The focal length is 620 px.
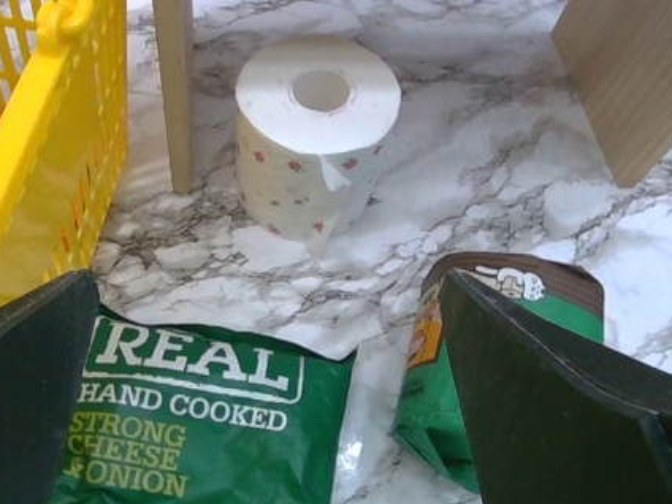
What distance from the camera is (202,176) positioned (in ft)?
1.64

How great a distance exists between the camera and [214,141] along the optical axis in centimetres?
51.9

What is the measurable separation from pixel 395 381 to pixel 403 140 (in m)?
0.22

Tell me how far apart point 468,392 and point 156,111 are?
0.46m

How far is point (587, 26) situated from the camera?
585 mm

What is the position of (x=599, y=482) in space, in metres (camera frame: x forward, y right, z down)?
(0.080, 0.032, 0.028)

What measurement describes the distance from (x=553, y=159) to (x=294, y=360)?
1.040ft

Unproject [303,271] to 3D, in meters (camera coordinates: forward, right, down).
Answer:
(0.472, -0.025, 0.015)

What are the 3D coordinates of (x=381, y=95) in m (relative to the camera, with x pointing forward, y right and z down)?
(0.414, 0.030, -0.105)

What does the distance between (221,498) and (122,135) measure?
264 millimetres

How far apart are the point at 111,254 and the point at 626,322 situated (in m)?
0.40

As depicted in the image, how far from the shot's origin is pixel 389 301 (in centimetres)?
47.2

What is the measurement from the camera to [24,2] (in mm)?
400

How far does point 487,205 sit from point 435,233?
0.188 ft

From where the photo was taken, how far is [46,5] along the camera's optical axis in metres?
0.24

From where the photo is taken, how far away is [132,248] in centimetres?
45.9

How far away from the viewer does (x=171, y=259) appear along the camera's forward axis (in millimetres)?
460

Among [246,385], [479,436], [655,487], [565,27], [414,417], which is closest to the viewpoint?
[655,487]

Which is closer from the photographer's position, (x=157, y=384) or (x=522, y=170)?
(x=157, y=384)

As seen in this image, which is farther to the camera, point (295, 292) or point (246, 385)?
point (295, 292)

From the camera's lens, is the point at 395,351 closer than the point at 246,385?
No

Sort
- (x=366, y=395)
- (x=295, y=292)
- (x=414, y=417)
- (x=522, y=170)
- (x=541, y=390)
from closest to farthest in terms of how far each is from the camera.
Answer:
(x=541, y=390), (x=414, y=417), (x=366, y=395), (x=295, y=292), (x=522, y=170)

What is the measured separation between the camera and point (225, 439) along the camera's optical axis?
365 millimetres
